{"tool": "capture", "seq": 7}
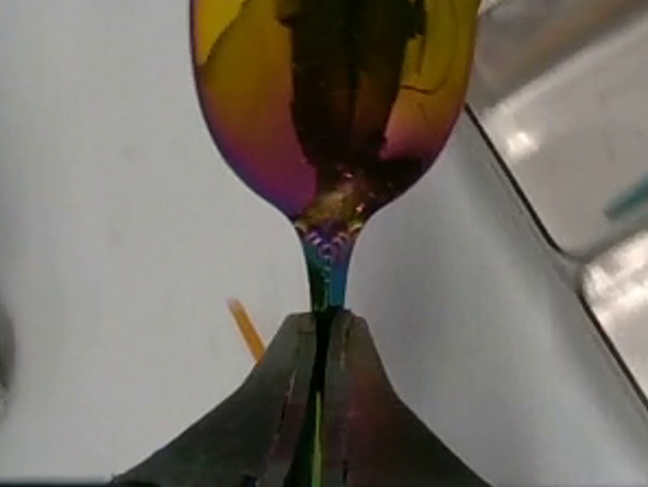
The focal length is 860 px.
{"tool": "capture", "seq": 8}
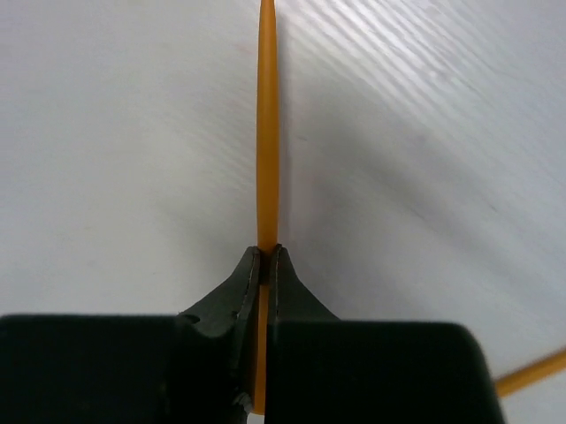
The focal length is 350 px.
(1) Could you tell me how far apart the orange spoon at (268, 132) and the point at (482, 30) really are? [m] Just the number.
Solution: 0.084
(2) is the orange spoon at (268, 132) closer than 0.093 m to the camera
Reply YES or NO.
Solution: NO
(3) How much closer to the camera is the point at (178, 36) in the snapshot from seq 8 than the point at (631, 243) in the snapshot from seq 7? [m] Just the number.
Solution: 0.141
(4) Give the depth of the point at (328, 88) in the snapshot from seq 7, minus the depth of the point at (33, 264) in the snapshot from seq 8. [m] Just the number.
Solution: -0.065
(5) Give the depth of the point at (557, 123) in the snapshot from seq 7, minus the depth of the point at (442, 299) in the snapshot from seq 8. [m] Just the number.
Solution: 0.138
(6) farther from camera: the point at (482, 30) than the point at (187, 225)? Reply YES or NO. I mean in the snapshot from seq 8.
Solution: NO
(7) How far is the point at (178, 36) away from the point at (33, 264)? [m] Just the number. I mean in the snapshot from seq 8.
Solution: 0.146
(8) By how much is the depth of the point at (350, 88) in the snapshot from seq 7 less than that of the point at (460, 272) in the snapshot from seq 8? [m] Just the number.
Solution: 0.027
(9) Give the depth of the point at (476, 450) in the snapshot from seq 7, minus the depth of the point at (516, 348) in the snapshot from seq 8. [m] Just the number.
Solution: 0.121
